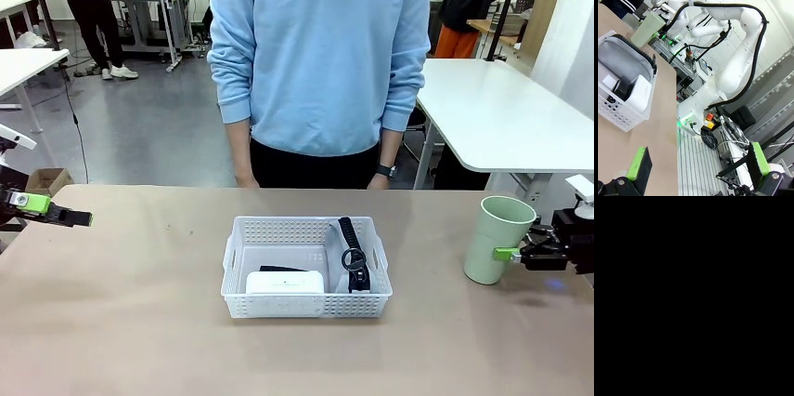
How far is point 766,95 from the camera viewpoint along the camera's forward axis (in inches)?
166.87

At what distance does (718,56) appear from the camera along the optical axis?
3.526 meters

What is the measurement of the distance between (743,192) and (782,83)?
3825 mm

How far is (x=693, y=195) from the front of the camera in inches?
26.90

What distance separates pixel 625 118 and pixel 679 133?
1.849ft

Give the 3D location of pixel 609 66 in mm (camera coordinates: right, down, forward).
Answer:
(-273, -99, 521)

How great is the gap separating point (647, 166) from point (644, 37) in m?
0.791

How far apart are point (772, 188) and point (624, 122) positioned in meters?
0.390

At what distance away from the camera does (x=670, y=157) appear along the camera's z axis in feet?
1.717

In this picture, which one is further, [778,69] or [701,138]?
[778,69]

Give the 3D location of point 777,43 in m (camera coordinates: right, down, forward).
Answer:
(1.953, -1.284, 3.889)

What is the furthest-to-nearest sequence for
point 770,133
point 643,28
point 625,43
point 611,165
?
1. point 770,133
2. point 643,28
3. point 625,43
4. point 611,165

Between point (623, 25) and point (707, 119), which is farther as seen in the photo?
point (707, 119)

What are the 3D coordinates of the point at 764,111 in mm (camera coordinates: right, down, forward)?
(1611, 318, 4057)

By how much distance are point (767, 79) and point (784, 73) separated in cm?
49.6

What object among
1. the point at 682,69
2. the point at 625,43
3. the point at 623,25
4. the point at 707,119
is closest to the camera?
the point at 625,43

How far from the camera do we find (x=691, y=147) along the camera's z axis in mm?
945

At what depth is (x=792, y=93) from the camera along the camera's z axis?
3.731 m

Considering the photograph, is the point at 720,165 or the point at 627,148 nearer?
the point at 627,148

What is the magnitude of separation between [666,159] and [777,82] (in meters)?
4.322

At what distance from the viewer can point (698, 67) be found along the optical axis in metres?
2.613

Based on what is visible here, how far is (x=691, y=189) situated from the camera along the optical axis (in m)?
0.695

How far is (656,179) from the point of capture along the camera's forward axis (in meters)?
0.420
